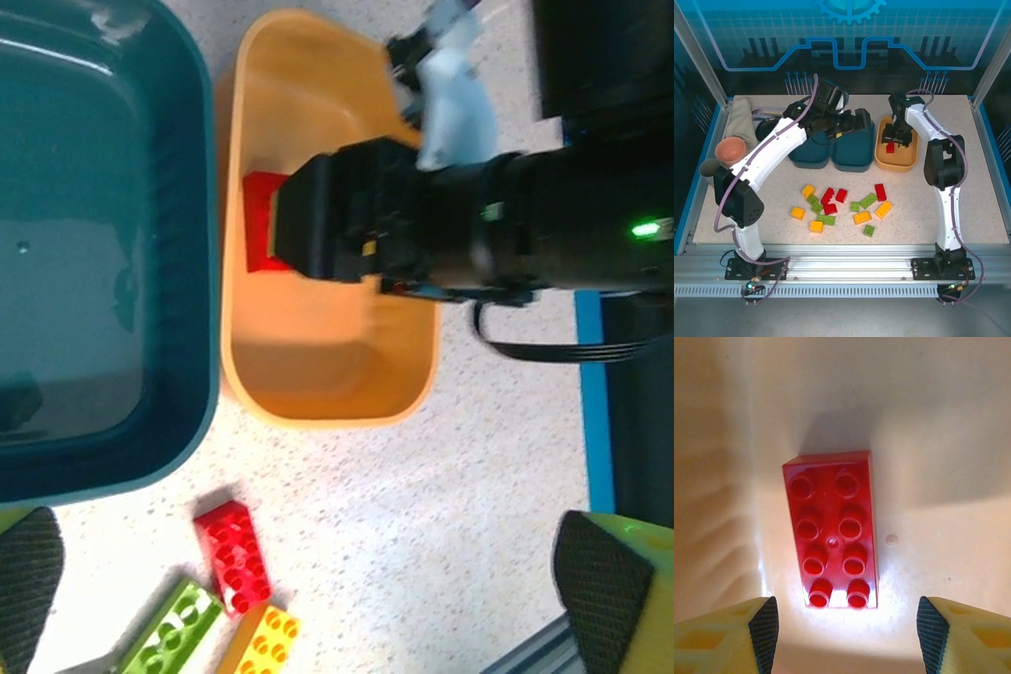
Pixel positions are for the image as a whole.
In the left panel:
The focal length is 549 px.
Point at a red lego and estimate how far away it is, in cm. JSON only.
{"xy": [233, 555], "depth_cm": 33.4}
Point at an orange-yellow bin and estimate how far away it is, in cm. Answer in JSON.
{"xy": [327, 379], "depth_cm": 39.8}
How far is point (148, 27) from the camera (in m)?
0.272
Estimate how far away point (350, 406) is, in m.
0.370
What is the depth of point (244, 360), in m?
0.360
